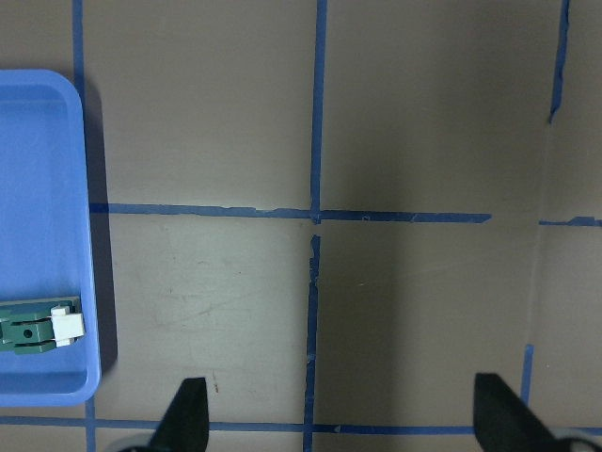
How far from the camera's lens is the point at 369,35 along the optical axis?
16.86 inches

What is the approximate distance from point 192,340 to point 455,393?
296 millimetres

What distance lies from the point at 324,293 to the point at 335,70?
0.228 m

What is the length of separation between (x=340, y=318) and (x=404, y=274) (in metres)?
0.084

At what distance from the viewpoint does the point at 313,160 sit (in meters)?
0.446

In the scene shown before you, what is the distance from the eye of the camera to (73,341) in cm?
42.7

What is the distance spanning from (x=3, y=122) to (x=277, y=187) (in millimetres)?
267

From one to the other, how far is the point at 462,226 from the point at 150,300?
0.337 metres

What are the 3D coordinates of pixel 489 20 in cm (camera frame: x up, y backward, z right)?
(20.1, -42.8, 17.7)

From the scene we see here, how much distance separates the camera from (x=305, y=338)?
473 millimetres

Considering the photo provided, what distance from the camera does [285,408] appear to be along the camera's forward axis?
484 millimetres

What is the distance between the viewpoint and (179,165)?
17.48 inches

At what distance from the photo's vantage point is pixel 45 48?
417 mm

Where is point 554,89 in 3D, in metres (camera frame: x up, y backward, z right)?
(0.138, -0.443, 0.249)

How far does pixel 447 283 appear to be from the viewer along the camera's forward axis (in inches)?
18.74

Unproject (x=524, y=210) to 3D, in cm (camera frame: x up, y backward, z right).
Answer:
(1.7, -47.1, 23.1)

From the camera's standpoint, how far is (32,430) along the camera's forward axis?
47.2 cm

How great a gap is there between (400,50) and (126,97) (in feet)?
0.891
